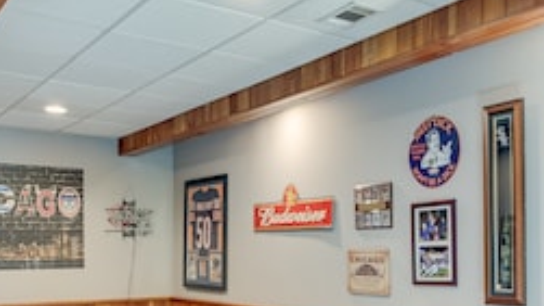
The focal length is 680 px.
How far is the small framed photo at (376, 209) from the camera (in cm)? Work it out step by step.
Endpoints: (374, 183), (374, 230)
Physical size: about 32.2 cm
Apparent size = 230 - 183 = 47 px
Depth = focal length * physical size / apparent size = 680 * 32.2 / 47 = 465.9 cm
